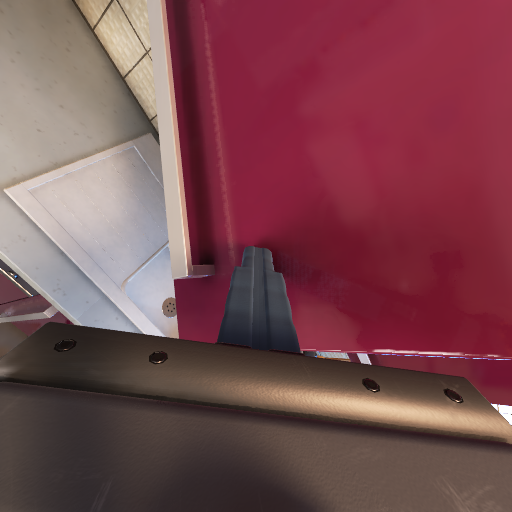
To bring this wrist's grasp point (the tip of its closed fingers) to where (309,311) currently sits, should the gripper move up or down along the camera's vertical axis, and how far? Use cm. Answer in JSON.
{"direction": "down", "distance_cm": 3.7}

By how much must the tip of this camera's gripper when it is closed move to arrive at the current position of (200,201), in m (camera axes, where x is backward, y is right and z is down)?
(-0.052, -0.056, -0.059)

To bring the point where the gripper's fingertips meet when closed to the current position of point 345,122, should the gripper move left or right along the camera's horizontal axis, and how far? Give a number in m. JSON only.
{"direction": "right", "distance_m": 0.062}

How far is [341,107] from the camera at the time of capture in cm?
17.9

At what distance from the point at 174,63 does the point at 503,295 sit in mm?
359

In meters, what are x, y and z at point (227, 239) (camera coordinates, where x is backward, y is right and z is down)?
(-0.238, -0.026, -0.015)

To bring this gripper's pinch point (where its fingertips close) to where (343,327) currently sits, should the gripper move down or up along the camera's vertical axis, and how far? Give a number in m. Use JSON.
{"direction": "down", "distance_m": 0.045}

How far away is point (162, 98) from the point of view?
0.244 metres

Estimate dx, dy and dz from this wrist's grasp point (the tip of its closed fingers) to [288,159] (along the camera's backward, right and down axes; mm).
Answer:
(6, 26, -80)

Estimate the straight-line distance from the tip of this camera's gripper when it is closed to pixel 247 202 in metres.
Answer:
0.054

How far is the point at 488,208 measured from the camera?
134 millimetres

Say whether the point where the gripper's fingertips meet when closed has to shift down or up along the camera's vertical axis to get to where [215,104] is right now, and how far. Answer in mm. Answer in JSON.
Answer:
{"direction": "up", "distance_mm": 152}

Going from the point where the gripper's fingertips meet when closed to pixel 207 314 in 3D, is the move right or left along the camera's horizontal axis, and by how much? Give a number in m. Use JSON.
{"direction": "left", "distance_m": 0.048}

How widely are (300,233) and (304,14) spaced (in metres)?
0.168

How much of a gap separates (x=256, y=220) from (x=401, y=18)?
159 millimetres

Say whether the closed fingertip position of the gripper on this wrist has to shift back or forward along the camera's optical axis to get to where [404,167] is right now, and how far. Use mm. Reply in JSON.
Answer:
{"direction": "back", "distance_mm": 52}

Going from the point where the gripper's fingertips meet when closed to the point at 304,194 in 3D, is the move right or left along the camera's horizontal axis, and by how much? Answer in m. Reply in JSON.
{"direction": "right", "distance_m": 0.037}

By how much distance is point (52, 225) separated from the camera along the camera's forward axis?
599 mm

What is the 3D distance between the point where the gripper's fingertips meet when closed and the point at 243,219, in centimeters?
4.3

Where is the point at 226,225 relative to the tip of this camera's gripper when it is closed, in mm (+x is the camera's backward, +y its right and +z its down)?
(-31, -28, -33)
